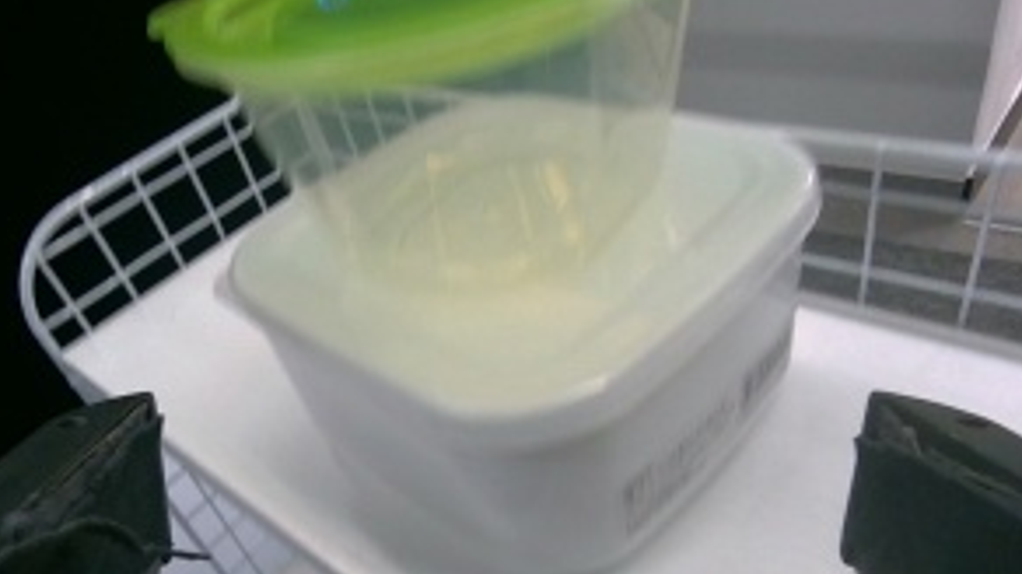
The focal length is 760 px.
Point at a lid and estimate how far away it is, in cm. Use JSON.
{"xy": [530, 358], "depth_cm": 14.6}
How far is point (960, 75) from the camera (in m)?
1.334
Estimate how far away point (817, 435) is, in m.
0.191
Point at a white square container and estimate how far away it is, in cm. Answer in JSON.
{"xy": [537, 407], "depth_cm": 13.4}
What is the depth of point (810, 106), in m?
1.550
